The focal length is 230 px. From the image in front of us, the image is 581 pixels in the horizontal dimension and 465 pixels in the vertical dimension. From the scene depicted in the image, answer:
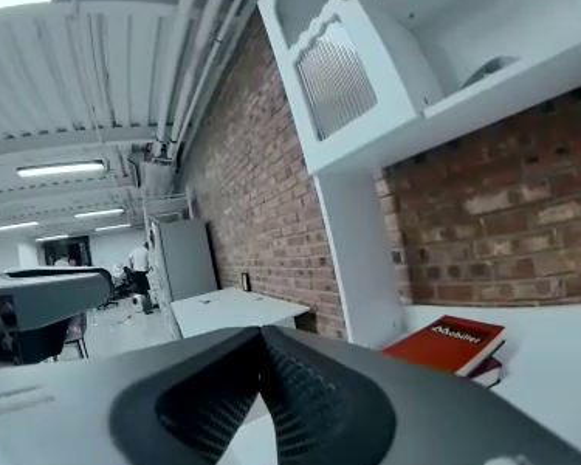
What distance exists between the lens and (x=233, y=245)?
188.8cm

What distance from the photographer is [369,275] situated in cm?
61.1

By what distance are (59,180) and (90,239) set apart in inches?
60.56

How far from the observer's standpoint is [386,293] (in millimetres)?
644

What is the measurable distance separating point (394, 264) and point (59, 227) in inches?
231.71

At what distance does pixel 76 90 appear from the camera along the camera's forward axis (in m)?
1.436

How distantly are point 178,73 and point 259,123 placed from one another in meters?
0.987

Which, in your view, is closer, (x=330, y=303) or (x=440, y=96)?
(x=440, y=96)

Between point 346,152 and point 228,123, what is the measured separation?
142.5 cm

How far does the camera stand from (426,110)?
32.2 cm

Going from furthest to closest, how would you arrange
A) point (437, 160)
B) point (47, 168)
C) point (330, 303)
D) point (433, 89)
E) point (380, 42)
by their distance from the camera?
point (47, 168)
point (330, 303)
point (437, 160)
point (433, 89)
point (380, 42)

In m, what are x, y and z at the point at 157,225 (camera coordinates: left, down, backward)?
(1.283, -0.052, -2.047)

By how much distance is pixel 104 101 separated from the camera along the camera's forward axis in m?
1.738

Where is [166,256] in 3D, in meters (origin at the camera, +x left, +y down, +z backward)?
(1.174, 0.245, -2.048)

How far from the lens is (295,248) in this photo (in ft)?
3.911

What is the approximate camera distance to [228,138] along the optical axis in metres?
1.631

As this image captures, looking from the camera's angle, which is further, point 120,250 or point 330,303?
point 120,250

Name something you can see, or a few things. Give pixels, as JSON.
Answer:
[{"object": "brick wall", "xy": [507, 205]}]
